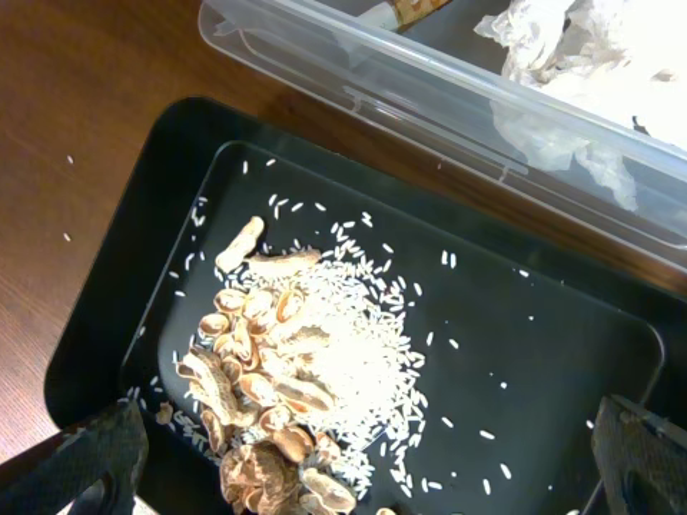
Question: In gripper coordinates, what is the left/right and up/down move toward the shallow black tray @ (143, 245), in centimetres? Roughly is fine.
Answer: Left 13 cm and down 4 cm.

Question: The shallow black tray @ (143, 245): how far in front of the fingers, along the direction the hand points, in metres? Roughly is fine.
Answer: Approximately 0.17 m.

